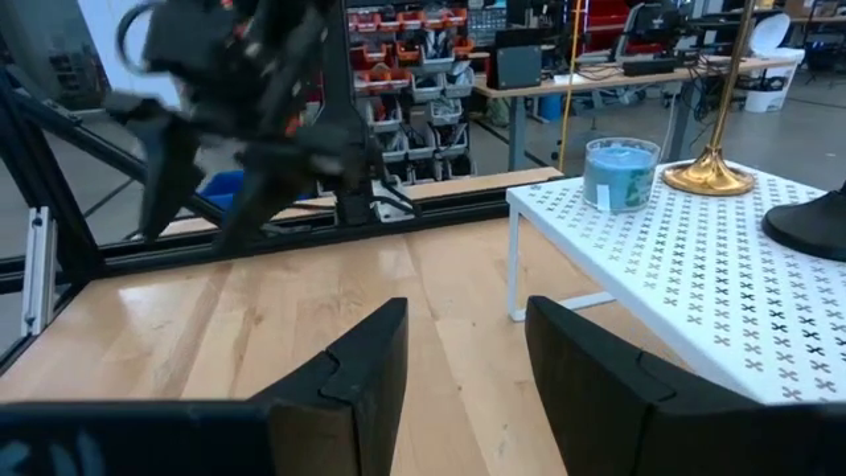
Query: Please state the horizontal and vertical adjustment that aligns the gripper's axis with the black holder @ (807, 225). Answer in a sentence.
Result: It's 22.3 centimetres to the right and 2.7 centimetres down in the gripper's frame.
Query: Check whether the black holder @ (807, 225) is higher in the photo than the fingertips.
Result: Yes.
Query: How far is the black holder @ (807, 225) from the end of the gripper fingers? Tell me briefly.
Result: 26.9 centimetres in a straight line.
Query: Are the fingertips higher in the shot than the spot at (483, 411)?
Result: Yes.
